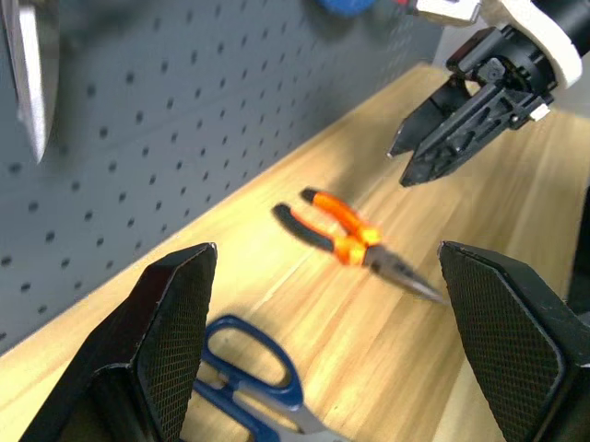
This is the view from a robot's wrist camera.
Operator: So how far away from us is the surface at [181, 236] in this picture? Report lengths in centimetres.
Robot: 30.2 centimetres.
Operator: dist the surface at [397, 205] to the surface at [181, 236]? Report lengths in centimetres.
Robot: 20.3 centimetres.
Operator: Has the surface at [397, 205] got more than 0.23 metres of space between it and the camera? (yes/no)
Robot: Yes.
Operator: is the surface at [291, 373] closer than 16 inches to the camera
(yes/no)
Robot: Yes.
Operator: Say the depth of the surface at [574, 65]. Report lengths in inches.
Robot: 8.1 inches.
